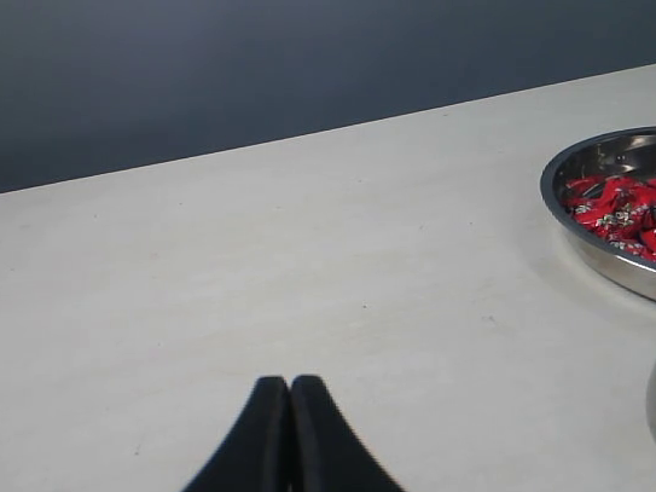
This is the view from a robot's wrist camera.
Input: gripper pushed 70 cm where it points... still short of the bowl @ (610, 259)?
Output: Nope.
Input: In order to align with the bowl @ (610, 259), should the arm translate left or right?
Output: Right.
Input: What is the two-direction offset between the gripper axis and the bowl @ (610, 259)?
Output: Right 21.4 cm / down 6.4 cm.
